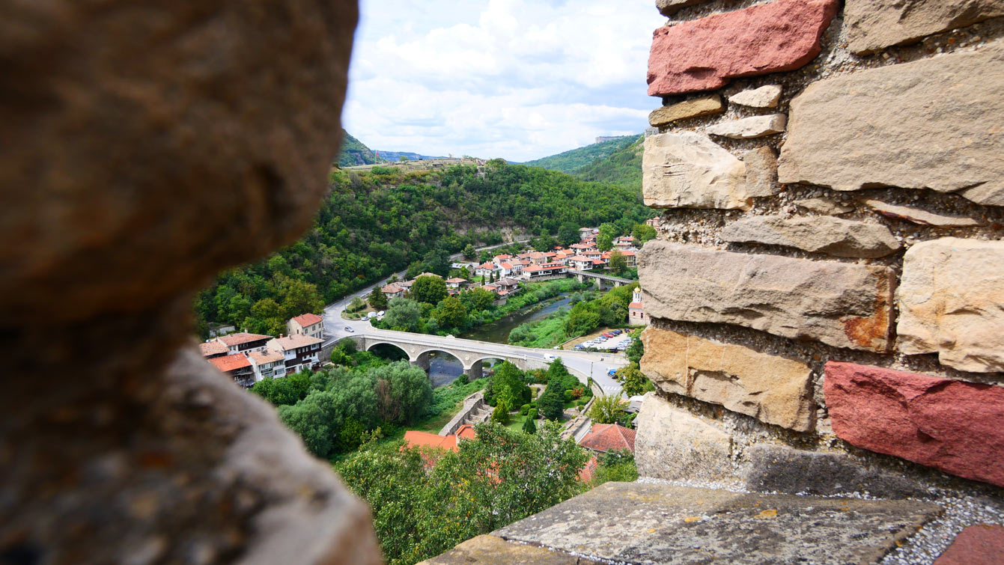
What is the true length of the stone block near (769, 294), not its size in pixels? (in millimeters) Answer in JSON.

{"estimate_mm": 420}

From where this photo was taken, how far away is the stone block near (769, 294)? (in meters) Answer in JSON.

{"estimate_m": 1.138}

